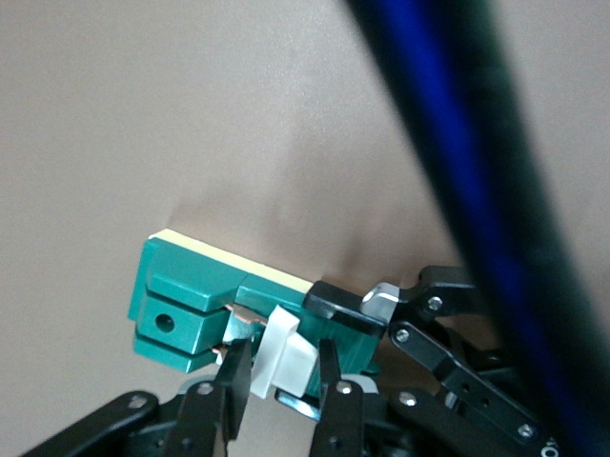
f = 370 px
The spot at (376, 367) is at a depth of 17.4 cm.
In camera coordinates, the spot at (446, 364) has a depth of 14.8 cm.
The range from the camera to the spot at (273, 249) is 18.9 cm.
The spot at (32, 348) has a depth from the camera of 22.1 cm.
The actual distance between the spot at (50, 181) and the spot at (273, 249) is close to 12.7 cm.
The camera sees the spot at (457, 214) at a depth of 17.5 cm.
